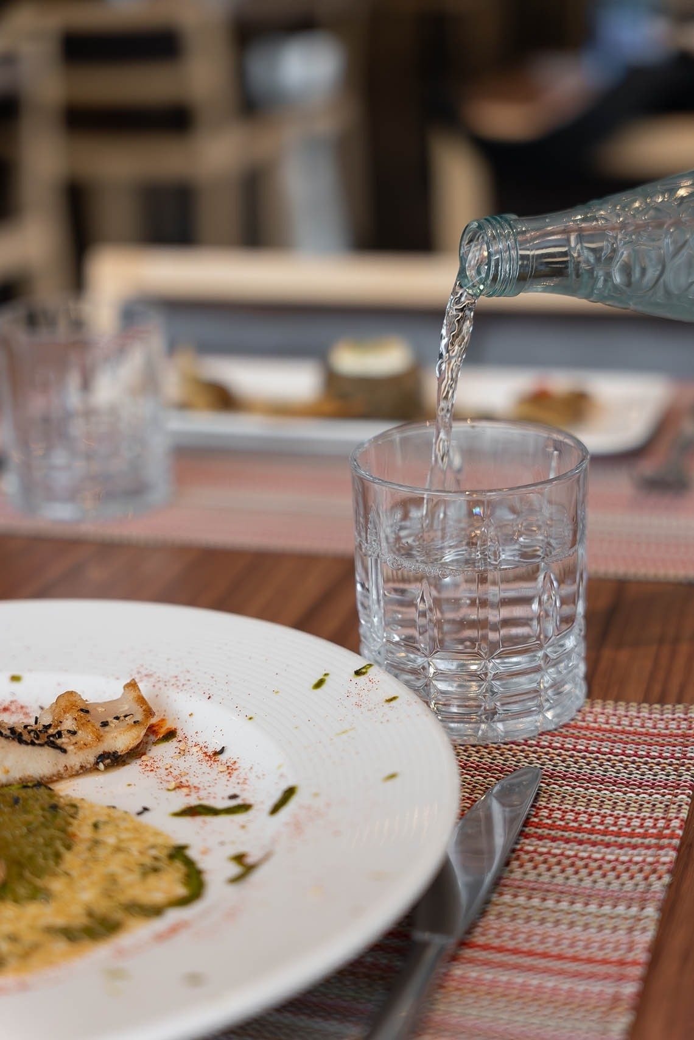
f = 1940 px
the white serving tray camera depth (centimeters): 107.7
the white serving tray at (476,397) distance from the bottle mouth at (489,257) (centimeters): 40.1
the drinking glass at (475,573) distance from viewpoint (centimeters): 65.1
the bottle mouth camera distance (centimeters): 67.7
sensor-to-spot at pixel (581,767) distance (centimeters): 64.3
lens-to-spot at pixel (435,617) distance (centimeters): 65.6
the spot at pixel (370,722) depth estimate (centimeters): 60.6
